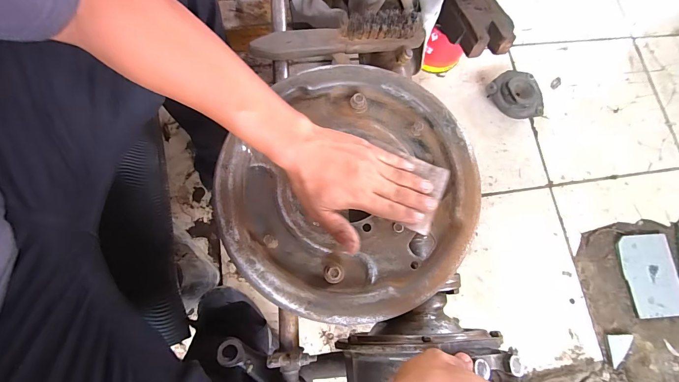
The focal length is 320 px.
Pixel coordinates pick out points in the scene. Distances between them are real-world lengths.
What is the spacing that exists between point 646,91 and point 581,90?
0.169 m

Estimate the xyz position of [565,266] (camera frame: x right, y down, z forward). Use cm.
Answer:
(51.4, 17.1, 73.1)

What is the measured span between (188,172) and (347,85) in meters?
0.476

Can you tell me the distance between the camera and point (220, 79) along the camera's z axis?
11.10 inches

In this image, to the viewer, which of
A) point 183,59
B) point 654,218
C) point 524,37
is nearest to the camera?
point 183,59

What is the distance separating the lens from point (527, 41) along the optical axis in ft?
2.824

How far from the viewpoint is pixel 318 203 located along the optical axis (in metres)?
0.330

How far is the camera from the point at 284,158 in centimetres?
31.6

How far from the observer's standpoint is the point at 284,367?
34.1 centimetres

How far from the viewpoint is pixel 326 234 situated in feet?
1.204

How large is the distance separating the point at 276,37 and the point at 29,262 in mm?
351

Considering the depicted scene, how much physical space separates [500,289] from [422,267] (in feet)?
1.535

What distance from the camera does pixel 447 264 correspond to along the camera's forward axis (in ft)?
1.123

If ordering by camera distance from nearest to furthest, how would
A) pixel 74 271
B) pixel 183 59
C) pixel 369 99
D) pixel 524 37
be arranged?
1. pixel 183 59
2. pixel 74 271
3. pixel 369 99
4. pixel 524 37

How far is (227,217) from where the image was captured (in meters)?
0.358

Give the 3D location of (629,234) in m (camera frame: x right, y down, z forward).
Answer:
(0.677, 0.102, 0.749)

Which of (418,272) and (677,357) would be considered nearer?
(418,272)

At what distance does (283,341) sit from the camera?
347mm

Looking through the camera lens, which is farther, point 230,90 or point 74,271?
point 74,271

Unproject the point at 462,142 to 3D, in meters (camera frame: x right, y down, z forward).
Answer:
(0.144, -0.057, 0.377)

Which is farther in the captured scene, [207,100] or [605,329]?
[605,329]

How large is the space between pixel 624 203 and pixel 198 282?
962 millimetres

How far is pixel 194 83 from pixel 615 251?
92.3 centimetres
